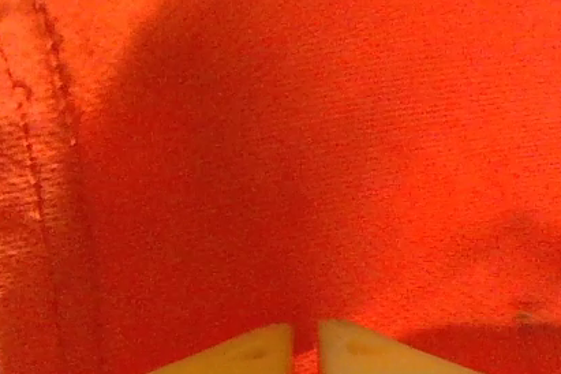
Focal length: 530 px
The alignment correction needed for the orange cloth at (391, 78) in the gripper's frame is 1.6 centimeters right and 4.1 centimeters up.
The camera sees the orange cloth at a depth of 10.1 centimeters.
